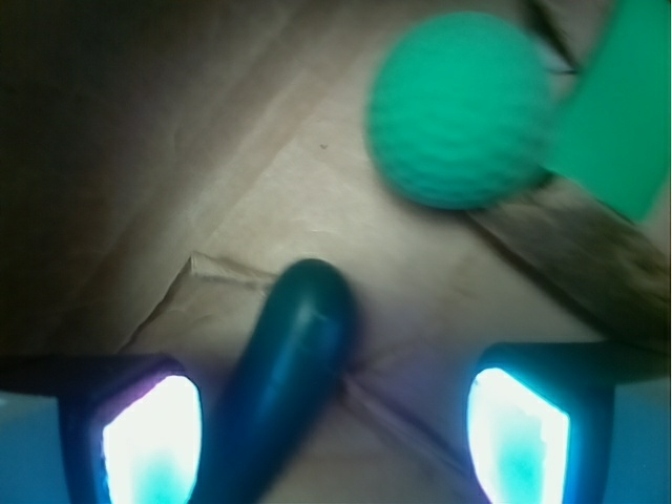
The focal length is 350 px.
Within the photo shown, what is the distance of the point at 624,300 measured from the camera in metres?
0.071

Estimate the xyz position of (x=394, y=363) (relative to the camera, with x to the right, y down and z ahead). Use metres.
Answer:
(0.018, 0.026, 0.083)

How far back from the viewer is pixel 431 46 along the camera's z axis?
62 millimetres

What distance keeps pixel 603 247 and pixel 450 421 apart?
2.05 inches

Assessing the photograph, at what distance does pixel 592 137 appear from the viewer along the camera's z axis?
0.070 meters

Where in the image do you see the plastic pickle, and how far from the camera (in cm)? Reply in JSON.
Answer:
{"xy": [286, 368], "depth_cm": 7.0}

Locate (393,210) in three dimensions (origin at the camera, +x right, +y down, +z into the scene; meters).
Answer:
(0.018, -0.011, 0.085)

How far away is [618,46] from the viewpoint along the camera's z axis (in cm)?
6.9

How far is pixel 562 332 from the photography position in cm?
7.8

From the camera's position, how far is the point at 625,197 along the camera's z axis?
0.069m

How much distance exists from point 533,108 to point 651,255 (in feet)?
0.138

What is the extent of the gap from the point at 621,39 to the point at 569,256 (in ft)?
0.171

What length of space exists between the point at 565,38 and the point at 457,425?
0.099 m

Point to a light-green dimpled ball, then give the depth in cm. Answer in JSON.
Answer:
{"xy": [459, 108], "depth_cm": 6.0}

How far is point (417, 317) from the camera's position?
0.083 metres

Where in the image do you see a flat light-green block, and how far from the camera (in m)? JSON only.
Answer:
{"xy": [614, 117], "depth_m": 0.069}

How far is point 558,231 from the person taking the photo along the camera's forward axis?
2.85 inches
